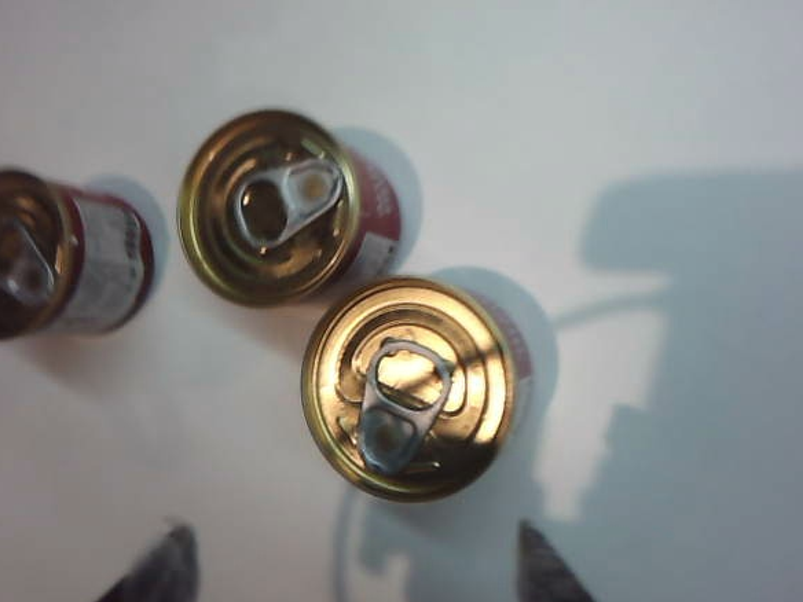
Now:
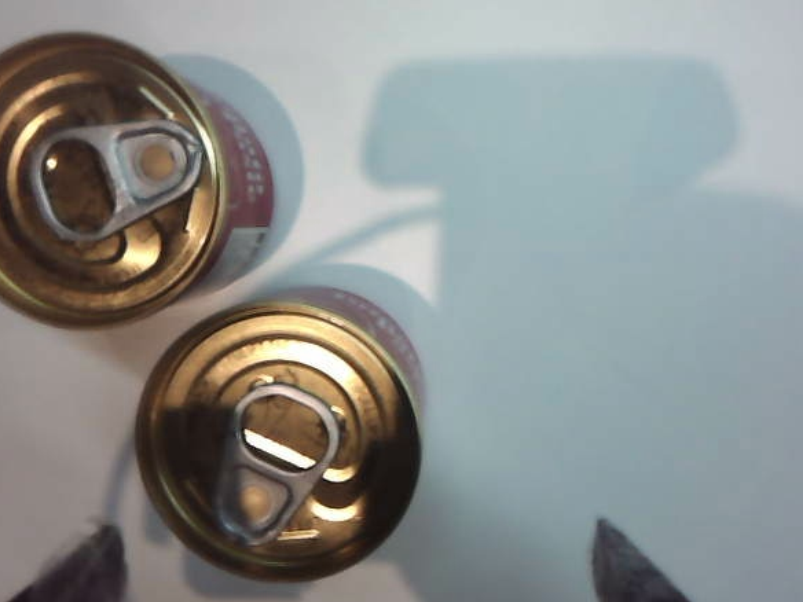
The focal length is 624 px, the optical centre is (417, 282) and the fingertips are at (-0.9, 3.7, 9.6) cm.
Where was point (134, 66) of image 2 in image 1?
[298, 127]
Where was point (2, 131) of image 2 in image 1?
[217, 179]
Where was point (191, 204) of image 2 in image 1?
[336, 215]
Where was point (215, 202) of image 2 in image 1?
[350, 211]
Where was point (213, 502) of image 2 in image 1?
[358, 438]
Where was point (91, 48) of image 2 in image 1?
[273, 119]
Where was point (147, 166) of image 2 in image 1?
[307, 191]
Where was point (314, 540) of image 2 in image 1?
[432, 471]
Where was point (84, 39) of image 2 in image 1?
[269, 113]
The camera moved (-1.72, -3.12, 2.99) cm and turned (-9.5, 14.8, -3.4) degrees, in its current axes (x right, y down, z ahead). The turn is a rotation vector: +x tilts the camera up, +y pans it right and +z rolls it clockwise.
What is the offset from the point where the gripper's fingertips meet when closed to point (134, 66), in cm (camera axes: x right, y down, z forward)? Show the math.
Match in image 1: (298, 127)
Lens distortion: small
Corrected for the turn = (298, 127) rotated by (9.5, -14.8, 3.4) degrees = (119, -23)
Shift in y = -23 - 66 = -89 px
Pixels from centre = -23 - 282 = -305 px
Depth = (focal length * move down - pixels from centre * move ahead) / shift = (624 * (-3.12) - (-305) * 2.99) / (-89) = (-1946.88 - (-911.95)) / (-89) = -1034.93 / (-89) = 11.6 cm
Right of the camera = (x - centre x) * depth / focal length = (134 - 417) * 11.6 / 624 = -5.3 cm
Down from the camera = (y - centre y) * depth / focal length = (66 - 282) * 11.6 / 624 = -4.0 cm
From the fingertips = (right, down, depth) - fingertips = (-5.3, -4.0, 11.6) - (-0.9, 3.7, 9.6) = (-4.4, -7.7, 2.0) cm
Would closing now pinch that exact spot? no
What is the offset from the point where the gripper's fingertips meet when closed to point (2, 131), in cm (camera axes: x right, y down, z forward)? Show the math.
Match in image 1: (217, 179)
Lens distortion: small
Corrected for the turn = (217, 179) rotated by (9.5, -14.8, 3.4) degrees = (14, 27)
Shift in y = 27 - 131 = -104 px
Pixels from centre = 27 - 282 = -255 px
Depth = (focal length * move down - pixels from centre * move ahead) / shift = (624 * (-3.12) - (-255) * 2.99) / (-104) = (-1946.88 - (-762.45)) / (-104) = -1184.43 / (-104) = 11.4 cm
Right of the camera = (x - centre x) * depth / focal length = (2 - 417) * 11.4 / 624 = -7.6 cm
Down from the camera = (y - centre y) * depth / focal length = (131 - 282) * 11.4 / 624 = -2.8 cm
From the fingertips = (right, down, depth) - fingertips = (-7.6, -2.8, 11.4) - (-0.9, 3.7, 9.6) = (-6.7, -6.5, 1.8) cm
Would closing now pinch that exact spot? no
